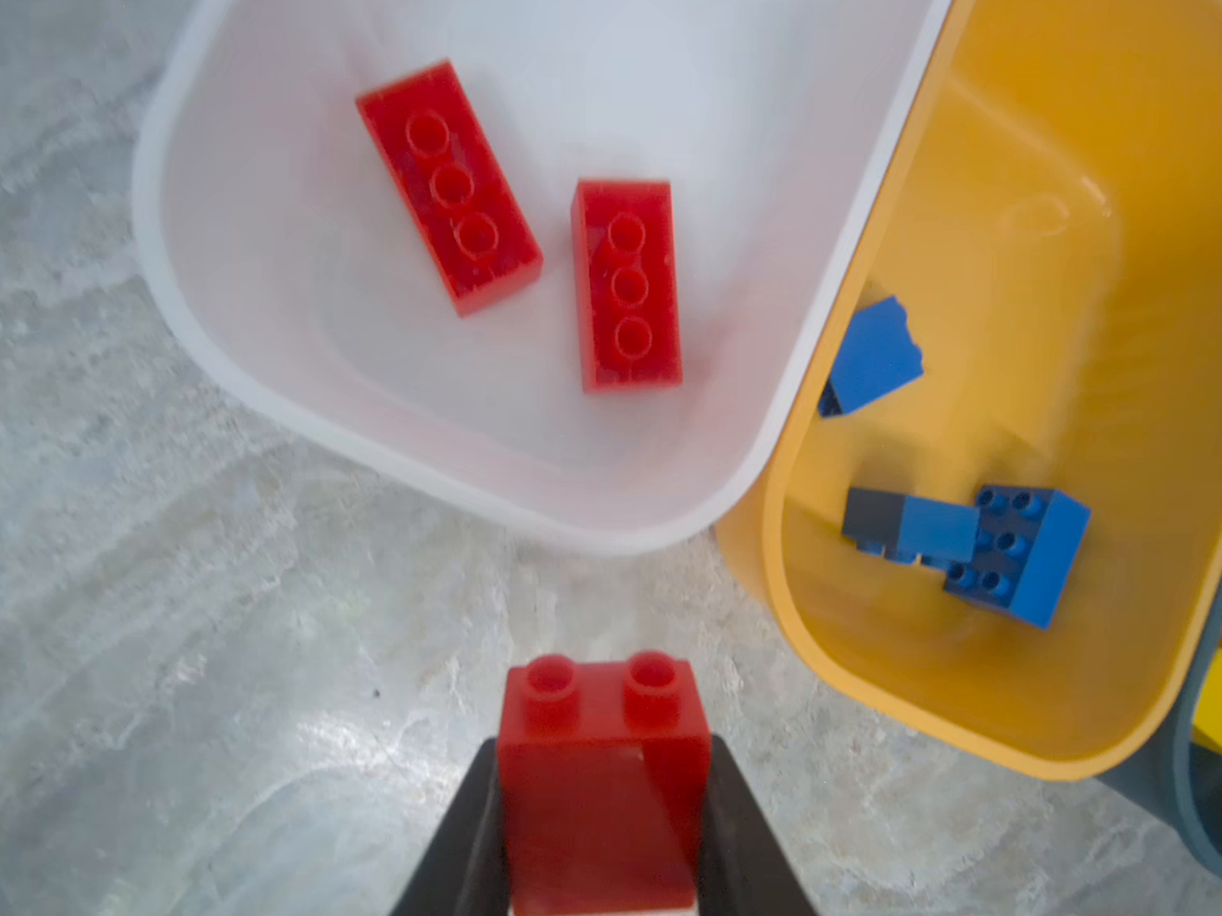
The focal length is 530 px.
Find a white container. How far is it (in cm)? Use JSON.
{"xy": [740, 87], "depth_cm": 20.4}
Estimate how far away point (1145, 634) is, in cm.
18.4
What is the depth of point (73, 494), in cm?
16.9
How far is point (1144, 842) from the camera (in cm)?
26.0
